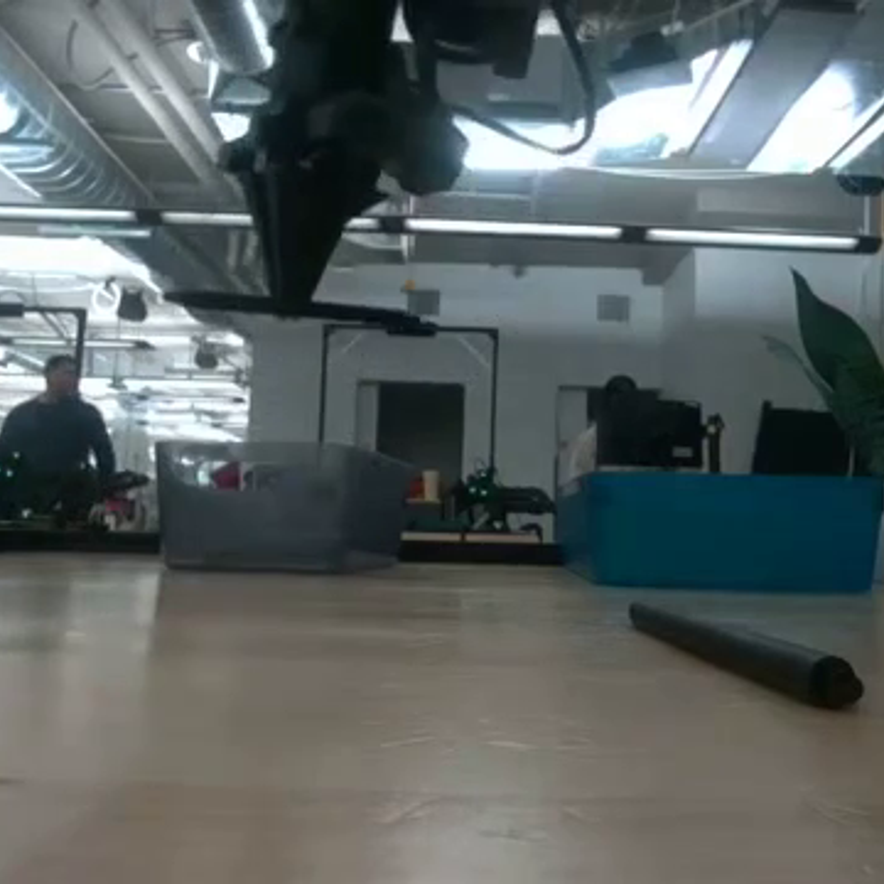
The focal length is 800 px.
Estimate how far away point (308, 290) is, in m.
0.428
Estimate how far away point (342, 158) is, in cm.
39.4
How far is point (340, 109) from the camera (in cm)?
33.6
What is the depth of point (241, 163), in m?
0.491
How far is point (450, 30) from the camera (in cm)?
41.3
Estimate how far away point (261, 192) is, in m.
0.425
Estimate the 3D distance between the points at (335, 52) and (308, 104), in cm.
6.1
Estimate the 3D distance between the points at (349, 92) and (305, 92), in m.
0.071
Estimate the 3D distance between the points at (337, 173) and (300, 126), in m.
0.040
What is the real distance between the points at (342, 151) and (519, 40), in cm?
11.2
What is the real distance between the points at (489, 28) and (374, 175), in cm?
9.5
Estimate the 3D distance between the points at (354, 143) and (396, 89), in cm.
9.3
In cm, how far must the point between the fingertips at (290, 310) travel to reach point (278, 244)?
3.9
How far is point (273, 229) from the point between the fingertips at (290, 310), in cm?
4.5
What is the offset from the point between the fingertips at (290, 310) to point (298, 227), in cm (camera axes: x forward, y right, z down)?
-2.4, 0.9, -3.9
